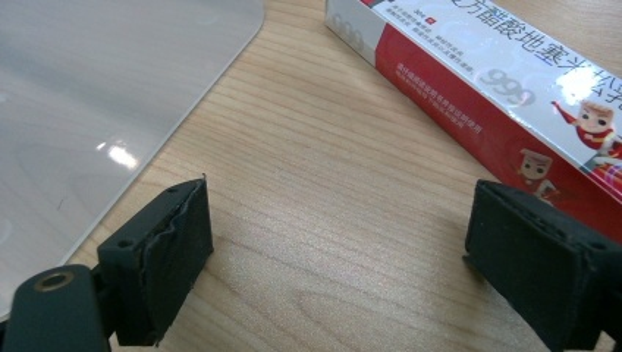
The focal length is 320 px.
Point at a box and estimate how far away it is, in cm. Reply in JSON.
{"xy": [521, 99], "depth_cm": 9.8}
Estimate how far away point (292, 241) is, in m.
0.103
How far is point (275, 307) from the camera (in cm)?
9.4
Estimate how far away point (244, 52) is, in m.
0.143
